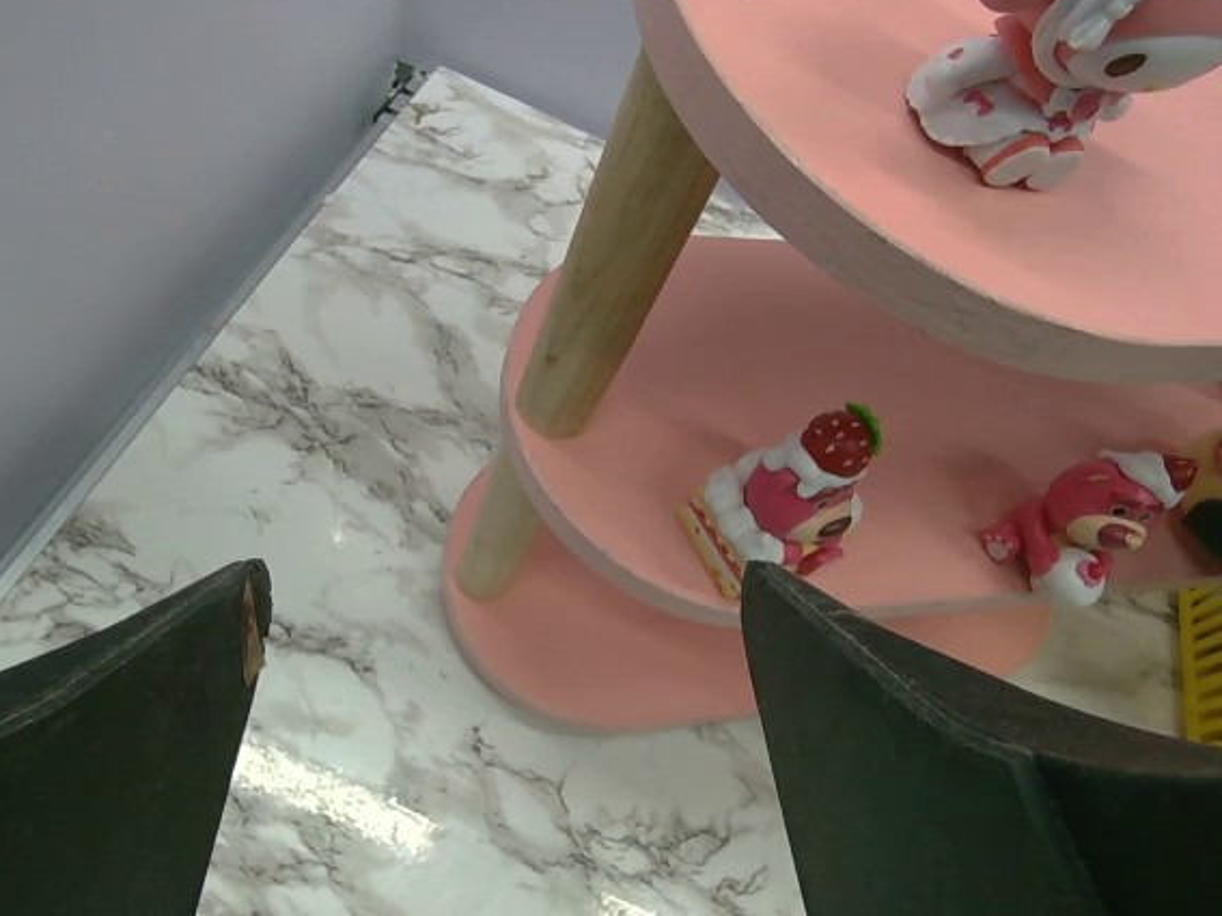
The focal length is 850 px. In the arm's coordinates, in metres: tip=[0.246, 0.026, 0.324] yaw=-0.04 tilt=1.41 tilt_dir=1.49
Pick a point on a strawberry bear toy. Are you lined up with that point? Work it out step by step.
Strawberry bear toy: pixel (783, 505)
Where the gripper would land if it went straight down: (375, 834)
Offset right in the image ≈ 0.102 m
Offset up in the image ≈ 0.067 m
Image right, in the arm's axes = (cos(yaw), sin(yaw)) = (cos(-0.04), sin(-0.04)) = (0.999, -0.040)
Image up, in the arm's axes = (-sin(yaw), cos(yaw)) = (0.040, 0.999)
Move = offset right × image right + offset up × image up = 0.102 × (0.999, -0.040) + 0.067 × (0.040, 0.999) = (0.105, 0.063) m
Target = tip + move = (0.246, 0.026) + (0.105, 0.063) = (0.351, 0.089) m
Distance to move = √(0.105² + 0.063²) = 0.122 m
Lined up (within 0.02 m)? 0.122 ≥ 0.02, so no
